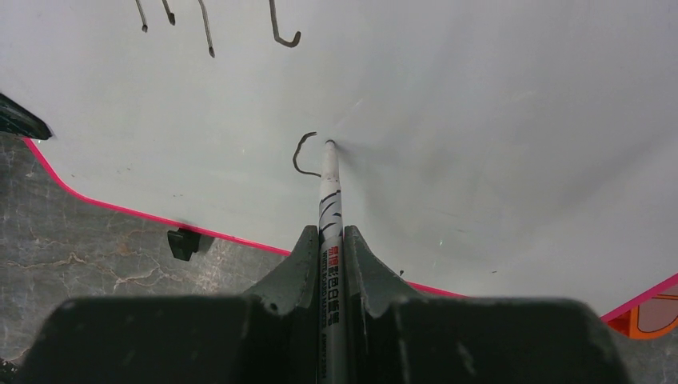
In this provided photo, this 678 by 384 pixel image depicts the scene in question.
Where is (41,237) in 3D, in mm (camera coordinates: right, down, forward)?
(-261, 38, 301)

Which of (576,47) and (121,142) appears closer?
(576,47)

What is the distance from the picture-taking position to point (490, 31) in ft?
0.400

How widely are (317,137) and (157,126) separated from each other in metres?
0.098

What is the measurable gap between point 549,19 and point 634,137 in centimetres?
6.4

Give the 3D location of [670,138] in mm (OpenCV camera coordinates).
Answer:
(131, -22, 134)

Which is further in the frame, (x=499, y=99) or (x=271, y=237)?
(x=271, y=237)

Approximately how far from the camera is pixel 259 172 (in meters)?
0.206

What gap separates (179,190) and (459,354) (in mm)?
243

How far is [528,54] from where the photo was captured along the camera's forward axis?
0.408 ft

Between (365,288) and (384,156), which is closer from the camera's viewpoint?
(365,288)

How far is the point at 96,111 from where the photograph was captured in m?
0.201

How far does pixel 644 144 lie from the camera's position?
0.139m

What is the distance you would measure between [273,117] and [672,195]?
187mm

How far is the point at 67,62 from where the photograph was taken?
7.04 inches

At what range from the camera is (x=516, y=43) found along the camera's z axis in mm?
123

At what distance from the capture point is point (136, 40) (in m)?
0.159

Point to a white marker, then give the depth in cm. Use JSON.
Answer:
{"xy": [329, 197], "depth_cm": 14.1}
